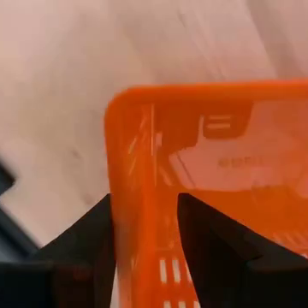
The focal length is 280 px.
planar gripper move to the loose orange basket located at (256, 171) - Right 5.2 centimetres and up 0.2 centimetres
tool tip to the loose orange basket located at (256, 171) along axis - 2.5 centimetres
